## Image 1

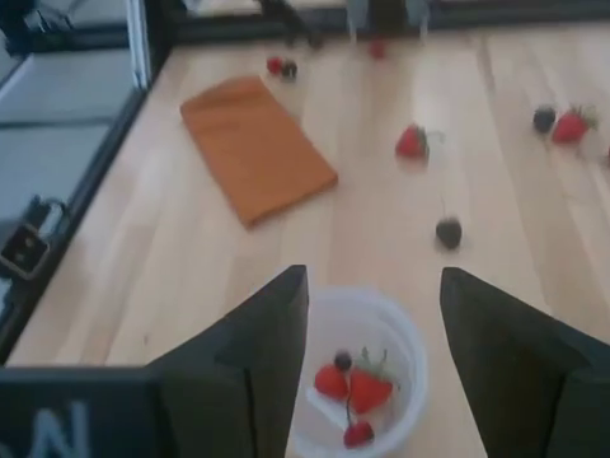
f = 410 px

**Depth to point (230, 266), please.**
41 cm.

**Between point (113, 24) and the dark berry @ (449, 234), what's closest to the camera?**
The dark berry @ (449, 234).

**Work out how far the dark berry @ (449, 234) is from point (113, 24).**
67 cm.

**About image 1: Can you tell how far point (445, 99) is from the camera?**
51 cm.

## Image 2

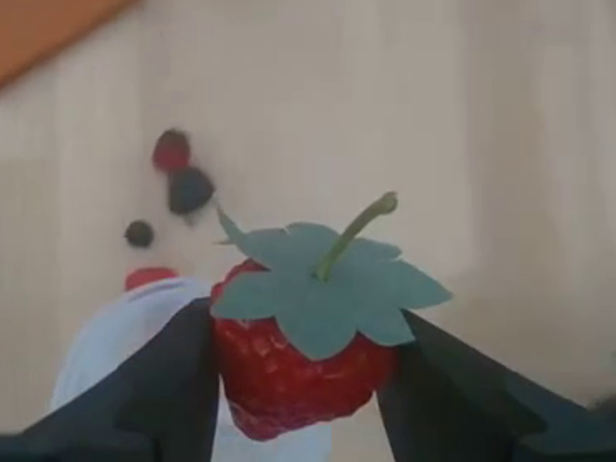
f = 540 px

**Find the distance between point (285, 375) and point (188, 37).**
26 cm.

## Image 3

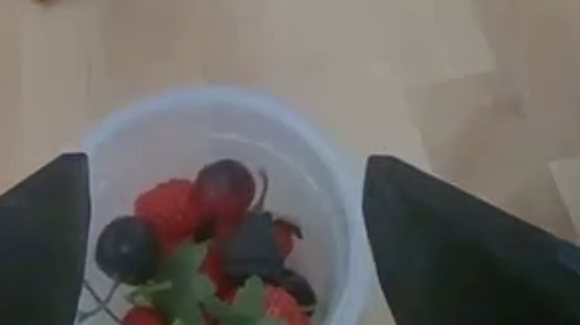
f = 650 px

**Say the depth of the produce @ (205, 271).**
24 cm.

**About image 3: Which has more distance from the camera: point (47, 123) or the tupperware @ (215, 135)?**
Point (47, 123).

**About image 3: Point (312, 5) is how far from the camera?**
34 cm.

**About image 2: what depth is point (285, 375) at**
9 cm.

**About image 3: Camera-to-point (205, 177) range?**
25 cm.

